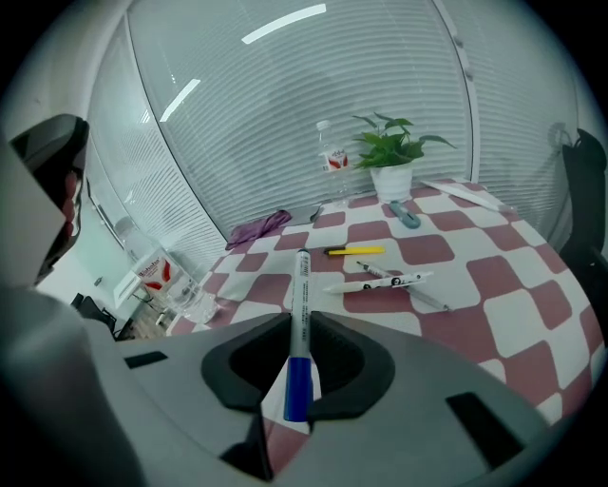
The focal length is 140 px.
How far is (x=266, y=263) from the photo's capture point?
1.028 feet

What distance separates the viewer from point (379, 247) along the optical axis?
0.22m

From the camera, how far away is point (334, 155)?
1.011 ft

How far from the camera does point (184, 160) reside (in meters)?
0.48

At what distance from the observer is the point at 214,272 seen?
1.211ft

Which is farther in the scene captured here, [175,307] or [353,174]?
[353,174]

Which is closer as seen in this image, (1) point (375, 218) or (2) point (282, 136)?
(1) point (375, 218)

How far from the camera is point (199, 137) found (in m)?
0.42

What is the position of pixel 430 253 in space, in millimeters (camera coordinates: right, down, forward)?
(196, 19, 177)

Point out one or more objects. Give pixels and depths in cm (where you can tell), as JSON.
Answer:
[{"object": "checkered bench", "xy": [503, 315]}, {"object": "white marker", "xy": [302, 281], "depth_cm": 12.1}]

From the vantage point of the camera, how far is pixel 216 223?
2.190 ft

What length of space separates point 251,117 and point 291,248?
43.9 cm

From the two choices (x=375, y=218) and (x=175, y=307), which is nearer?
(x=175, y=307)

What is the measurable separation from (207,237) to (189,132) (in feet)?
1.80

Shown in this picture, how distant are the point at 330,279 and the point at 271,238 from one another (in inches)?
9.40

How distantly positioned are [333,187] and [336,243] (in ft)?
0.58

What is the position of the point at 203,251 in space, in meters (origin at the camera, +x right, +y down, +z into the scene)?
(-0.666, 0.068, 0.849)

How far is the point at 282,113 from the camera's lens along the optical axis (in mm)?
345
